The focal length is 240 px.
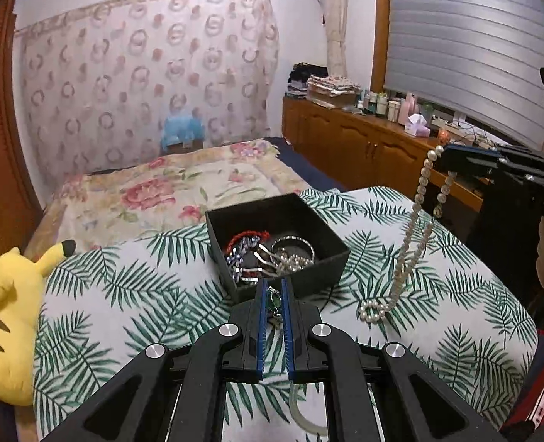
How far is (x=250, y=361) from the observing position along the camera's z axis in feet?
0.226

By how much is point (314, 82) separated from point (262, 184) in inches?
46.67

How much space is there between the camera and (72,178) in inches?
40.44

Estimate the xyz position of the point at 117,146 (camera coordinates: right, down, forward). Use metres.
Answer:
(-1.314, -0.634, 1.635)

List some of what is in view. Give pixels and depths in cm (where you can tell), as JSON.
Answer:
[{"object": "yellow plush toy", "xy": [1, 317]}, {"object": "wooden sideboard", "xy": [371, 148], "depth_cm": 140.1}, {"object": "black open box", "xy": [325, 267], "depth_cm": 23.7}, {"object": "floral bedspread", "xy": [182, 190], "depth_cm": 102.2}, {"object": "palm-leaf cushion", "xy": [140, 302], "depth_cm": 23.7}, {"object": "necklace", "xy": [407, 241]}]

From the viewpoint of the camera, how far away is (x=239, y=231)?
1.036 ft

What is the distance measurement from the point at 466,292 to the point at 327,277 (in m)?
0.232

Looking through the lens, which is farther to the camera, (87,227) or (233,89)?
(233,89)

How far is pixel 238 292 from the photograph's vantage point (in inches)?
7.90

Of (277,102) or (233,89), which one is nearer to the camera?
(233,89)

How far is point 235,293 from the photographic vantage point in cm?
20.4

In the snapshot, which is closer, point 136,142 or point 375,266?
point 375,266

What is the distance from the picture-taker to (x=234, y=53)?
65.64 inches

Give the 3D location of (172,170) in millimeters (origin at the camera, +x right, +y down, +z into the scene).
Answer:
(-535, -273, 1179)

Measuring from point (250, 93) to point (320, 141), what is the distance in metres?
0.777

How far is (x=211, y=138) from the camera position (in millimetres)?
2019

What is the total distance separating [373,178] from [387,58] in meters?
1.092

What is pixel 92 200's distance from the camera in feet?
3.039
